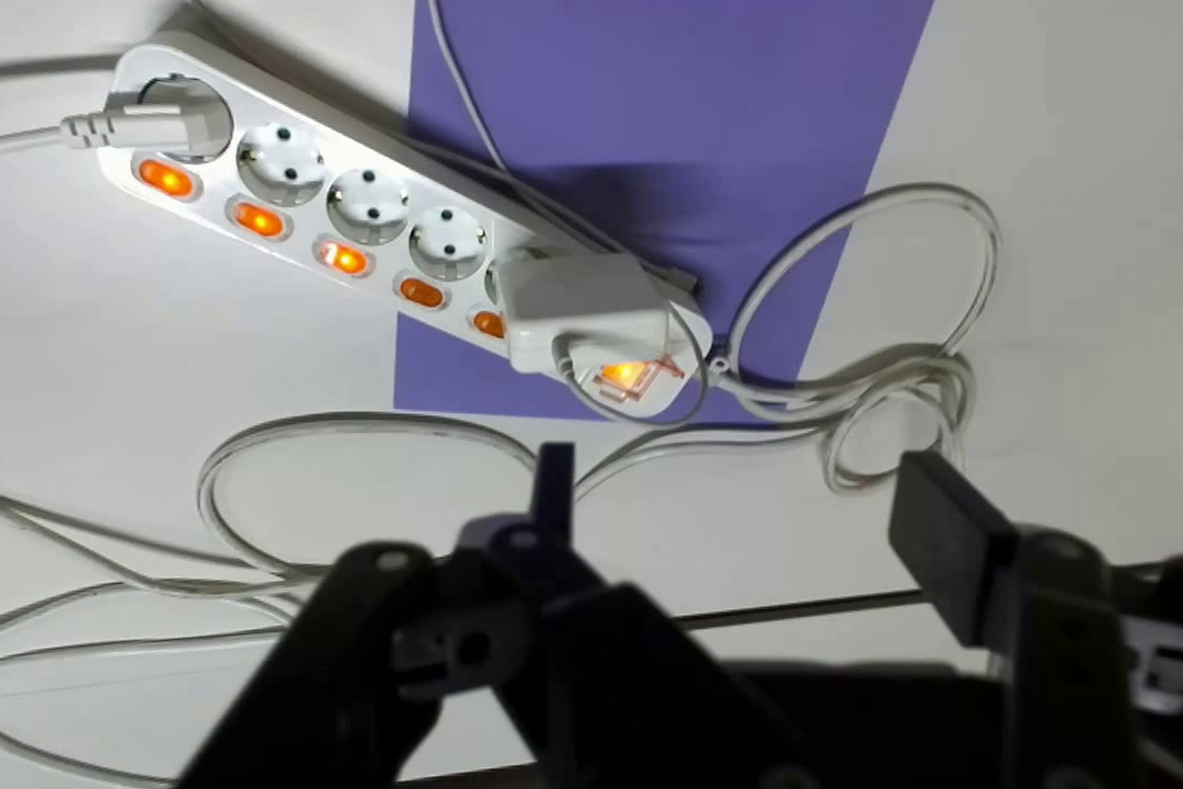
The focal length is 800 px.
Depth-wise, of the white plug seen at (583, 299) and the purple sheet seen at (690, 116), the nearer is the white plug.
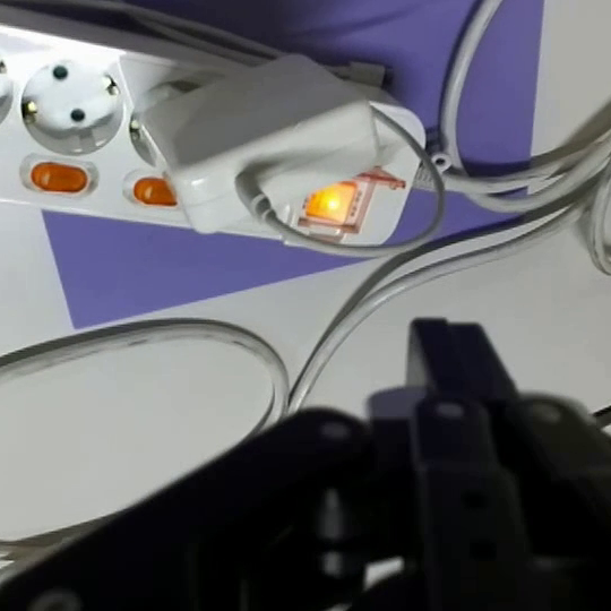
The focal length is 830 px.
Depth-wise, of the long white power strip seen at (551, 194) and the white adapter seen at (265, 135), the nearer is the white adapter.
